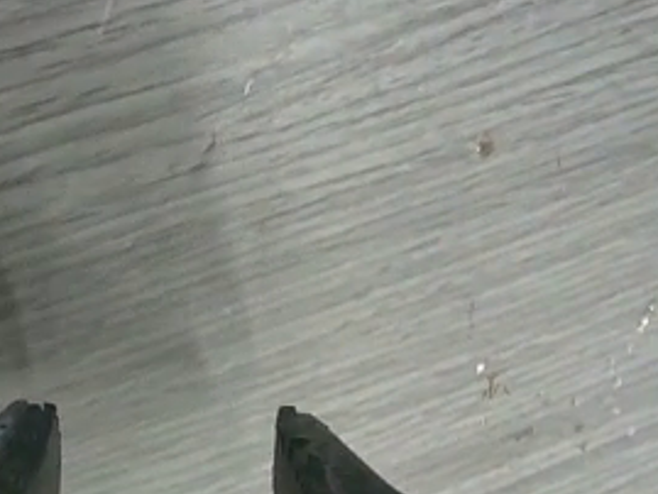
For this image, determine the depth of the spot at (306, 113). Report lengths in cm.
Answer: About 15.5 centimetres.
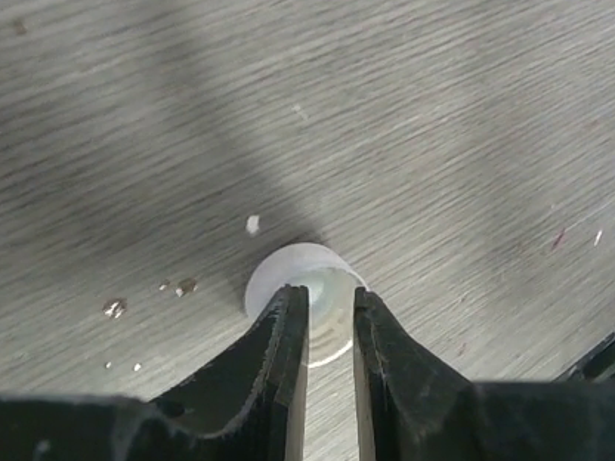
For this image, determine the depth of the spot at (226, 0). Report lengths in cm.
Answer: About 11.4 centimetres.
